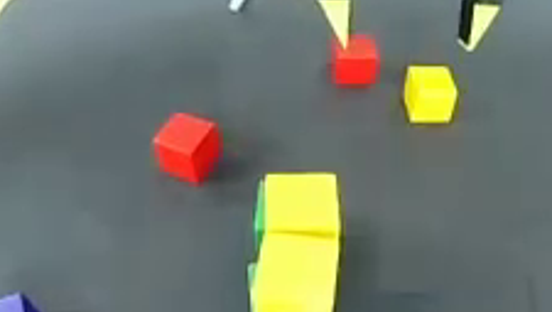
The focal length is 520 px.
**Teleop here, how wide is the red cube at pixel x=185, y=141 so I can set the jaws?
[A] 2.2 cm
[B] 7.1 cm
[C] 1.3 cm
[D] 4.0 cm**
D

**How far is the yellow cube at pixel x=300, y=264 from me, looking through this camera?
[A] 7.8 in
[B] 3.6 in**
A

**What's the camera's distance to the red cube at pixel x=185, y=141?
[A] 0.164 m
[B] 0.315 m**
B

